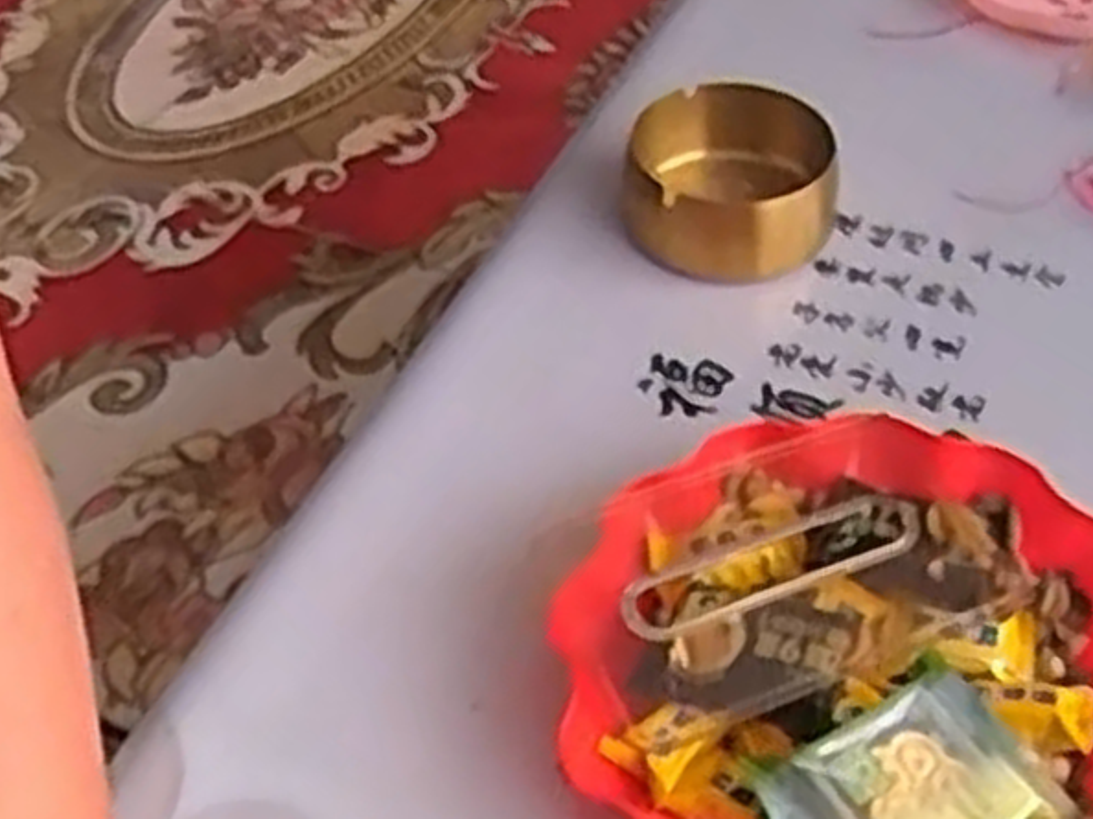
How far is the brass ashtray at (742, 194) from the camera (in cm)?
79.2
